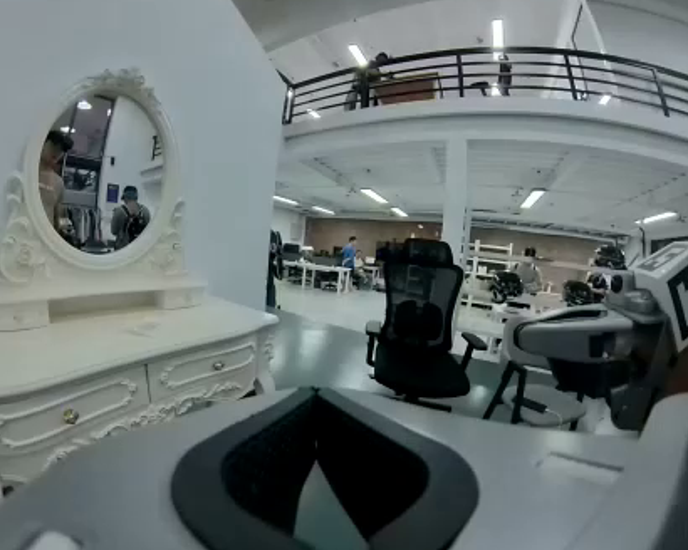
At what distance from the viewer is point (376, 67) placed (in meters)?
3.214

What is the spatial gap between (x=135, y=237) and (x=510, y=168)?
14.896ft

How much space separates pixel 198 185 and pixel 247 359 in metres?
0.791

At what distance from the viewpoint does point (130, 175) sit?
27.95 inches

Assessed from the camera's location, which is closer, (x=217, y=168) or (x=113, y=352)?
(x=113, y=352)

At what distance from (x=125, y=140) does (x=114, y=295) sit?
1.892 feet

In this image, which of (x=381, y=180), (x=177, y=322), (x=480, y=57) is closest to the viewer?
(x=177, y=322)

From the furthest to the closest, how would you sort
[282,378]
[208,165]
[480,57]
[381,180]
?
[381,180] → [480,57] → [282,378] → [208,165]

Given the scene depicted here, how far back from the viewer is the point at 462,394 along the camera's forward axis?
1218 mm

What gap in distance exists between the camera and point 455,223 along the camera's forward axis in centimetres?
271.6

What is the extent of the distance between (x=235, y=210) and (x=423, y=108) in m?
2.702

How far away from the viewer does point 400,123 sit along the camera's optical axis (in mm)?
2890

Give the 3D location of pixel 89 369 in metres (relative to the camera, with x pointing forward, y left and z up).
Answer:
(0.365, 0.526, -0.209)

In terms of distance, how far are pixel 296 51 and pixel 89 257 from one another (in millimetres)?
5801

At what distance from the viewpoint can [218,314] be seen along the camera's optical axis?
872 mm

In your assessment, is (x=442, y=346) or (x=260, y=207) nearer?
(x=260, y=207)

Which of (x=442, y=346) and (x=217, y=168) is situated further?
(x=442, y=346)

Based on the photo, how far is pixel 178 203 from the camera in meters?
0.885

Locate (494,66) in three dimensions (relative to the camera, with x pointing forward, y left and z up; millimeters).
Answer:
(2590, -2095, 2750)

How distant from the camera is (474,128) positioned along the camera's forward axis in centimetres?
253.9

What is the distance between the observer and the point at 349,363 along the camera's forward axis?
2.413 metres

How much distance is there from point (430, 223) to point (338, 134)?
260.0 cm

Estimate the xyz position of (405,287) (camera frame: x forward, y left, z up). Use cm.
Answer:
(173.2, -42.0, -8.7)
